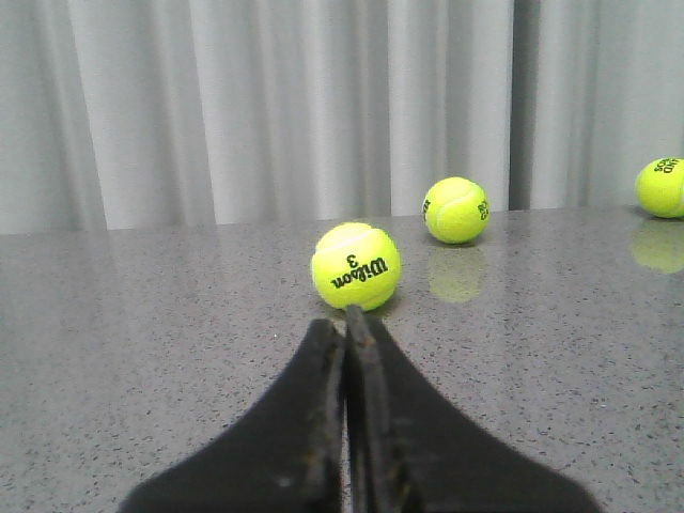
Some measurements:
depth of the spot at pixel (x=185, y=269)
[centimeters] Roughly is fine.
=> 53 cm.
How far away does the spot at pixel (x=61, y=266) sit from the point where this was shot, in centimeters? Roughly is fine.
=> 57 cm.
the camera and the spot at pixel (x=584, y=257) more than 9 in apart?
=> Yes.
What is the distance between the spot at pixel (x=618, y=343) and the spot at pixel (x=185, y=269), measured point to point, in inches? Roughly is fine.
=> 15 in.
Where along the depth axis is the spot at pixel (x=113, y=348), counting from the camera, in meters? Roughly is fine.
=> 0.37 m.
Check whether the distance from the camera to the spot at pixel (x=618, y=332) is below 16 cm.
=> No.
